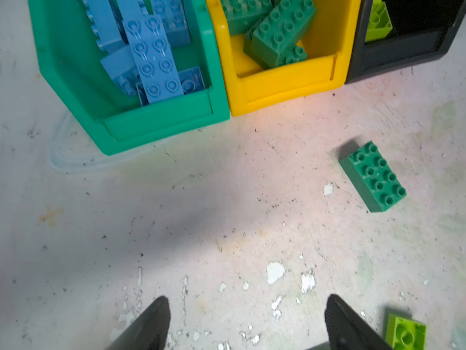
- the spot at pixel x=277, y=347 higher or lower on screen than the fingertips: lower
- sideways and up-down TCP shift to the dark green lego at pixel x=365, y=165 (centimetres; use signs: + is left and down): [-12.6, -1.8]
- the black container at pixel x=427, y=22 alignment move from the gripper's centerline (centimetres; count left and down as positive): [-20.0, -14.5]
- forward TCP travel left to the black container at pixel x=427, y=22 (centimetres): 20.4
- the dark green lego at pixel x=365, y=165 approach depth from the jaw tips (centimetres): 13.0
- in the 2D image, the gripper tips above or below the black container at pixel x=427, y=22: below
